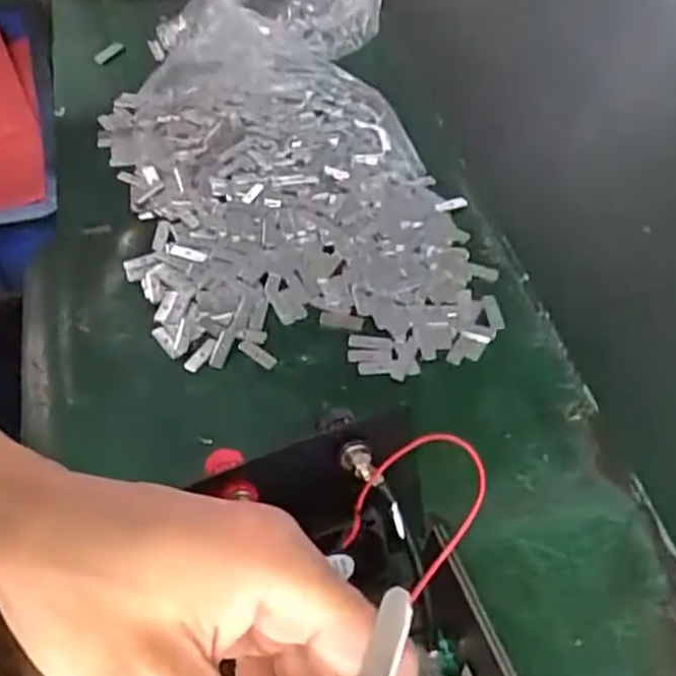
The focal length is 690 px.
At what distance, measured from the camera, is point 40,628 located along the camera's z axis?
172mm

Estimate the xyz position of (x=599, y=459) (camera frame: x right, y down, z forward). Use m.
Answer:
(0.135, 0.064, 0.364)

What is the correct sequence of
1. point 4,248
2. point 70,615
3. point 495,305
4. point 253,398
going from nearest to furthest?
point 70,615 → point 253,398 → point 495,305 → point 4,248

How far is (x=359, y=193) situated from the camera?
1.545ft

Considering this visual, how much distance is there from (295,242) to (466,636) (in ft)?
0.849

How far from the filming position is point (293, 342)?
1.322 feet

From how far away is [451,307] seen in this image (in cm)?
41.9

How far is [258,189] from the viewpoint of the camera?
1.536 feet

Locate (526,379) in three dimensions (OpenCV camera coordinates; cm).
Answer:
(10.4, 2.4, 39.3)

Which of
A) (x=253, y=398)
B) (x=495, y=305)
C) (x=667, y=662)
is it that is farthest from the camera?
(x=495, y=305)

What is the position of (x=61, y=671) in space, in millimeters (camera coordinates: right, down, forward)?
(-72, 87, 172)

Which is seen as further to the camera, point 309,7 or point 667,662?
point 309,7

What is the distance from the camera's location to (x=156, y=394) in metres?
0.395

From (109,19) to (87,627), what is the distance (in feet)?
1.891

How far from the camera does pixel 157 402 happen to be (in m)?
0.395

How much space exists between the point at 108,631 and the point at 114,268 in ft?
0.985

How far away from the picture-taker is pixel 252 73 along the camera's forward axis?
0.516 m

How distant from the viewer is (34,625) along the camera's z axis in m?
0.172

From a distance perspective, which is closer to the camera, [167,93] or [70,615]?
[70,615]

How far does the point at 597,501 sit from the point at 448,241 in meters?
0.186

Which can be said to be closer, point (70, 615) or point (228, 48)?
point (70, 615)

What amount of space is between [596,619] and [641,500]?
0.068 m

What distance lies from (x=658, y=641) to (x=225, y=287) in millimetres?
292
